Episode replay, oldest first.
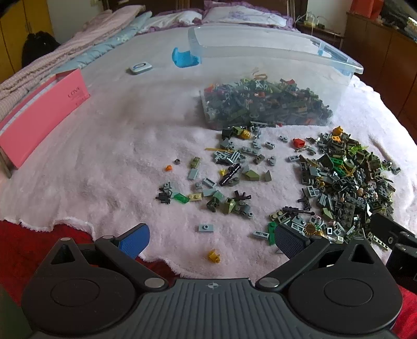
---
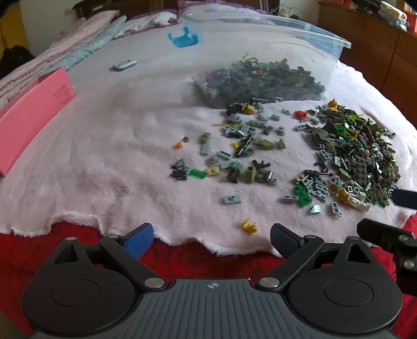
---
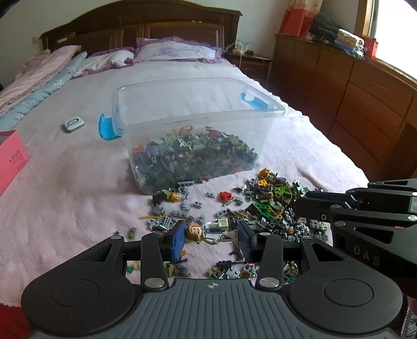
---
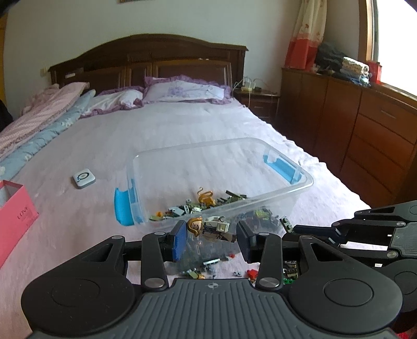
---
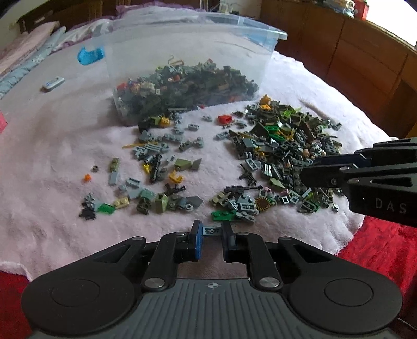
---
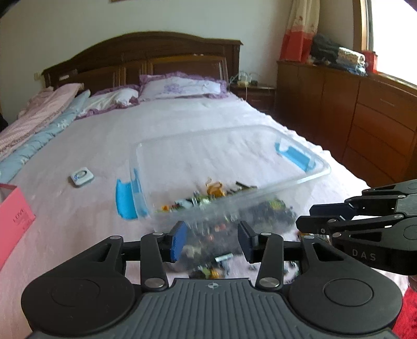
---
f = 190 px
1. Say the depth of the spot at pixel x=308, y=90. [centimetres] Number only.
148.2
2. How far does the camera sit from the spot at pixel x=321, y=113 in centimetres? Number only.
139.1
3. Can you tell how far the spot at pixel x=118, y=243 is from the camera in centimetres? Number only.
8.5
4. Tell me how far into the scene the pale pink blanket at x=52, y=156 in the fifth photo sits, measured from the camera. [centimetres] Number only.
20.5
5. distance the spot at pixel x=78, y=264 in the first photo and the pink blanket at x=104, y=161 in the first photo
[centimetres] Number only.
24.8
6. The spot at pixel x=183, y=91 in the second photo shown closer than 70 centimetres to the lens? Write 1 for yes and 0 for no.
1
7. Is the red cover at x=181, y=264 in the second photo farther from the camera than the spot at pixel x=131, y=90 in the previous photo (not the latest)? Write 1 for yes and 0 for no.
0
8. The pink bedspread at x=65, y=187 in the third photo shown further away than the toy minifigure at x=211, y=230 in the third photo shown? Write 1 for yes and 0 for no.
1
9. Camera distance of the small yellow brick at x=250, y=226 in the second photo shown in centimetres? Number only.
17.1
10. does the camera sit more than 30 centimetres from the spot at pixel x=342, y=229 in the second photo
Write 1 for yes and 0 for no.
0
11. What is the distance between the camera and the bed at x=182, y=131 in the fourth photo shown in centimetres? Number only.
87.5
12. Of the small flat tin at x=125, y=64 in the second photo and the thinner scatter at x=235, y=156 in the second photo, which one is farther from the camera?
small flat tin
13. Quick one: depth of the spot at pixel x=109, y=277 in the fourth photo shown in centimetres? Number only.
5.8
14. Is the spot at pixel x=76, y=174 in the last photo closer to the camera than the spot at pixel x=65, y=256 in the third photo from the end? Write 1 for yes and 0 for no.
0
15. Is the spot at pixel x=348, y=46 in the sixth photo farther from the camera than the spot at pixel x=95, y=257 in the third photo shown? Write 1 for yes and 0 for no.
1
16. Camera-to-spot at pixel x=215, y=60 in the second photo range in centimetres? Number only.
23.2
